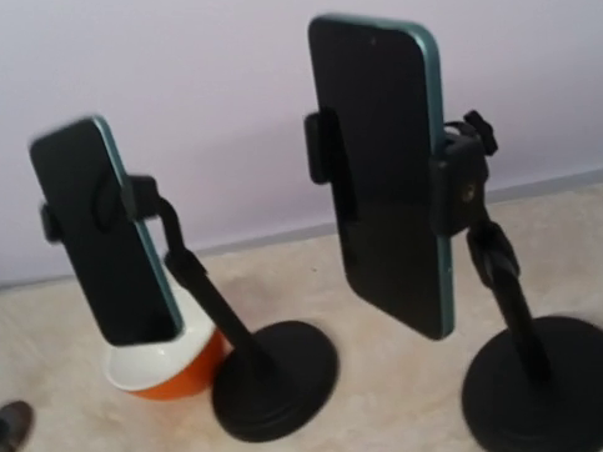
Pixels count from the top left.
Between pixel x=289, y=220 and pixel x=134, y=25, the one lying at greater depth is pixel x=289, y=220.
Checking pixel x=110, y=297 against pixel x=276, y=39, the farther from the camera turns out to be pixel x=276, y=39.
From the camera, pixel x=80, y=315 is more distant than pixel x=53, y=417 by 130 millimetres.
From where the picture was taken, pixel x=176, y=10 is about 551 millimetres away.
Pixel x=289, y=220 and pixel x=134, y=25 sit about 259 millimetres from each other.
